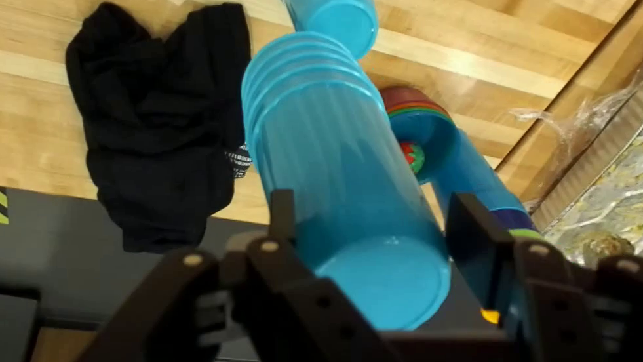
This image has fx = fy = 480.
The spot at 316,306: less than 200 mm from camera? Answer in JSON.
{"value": true}

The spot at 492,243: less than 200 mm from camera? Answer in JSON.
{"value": true}

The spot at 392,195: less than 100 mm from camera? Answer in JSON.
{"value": false}

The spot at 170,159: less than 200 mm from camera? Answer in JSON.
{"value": false}

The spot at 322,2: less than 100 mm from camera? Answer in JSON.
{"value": false}

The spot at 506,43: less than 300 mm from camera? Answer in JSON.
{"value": false}

